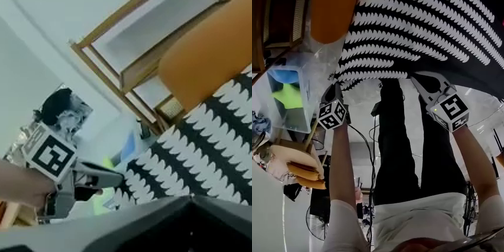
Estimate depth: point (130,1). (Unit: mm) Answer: approximately 553mm
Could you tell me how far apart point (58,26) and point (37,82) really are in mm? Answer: approximately 393mm
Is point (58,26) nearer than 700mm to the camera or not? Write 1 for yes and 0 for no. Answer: 0
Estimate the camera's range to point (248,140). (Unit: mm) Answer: approximately 228mm
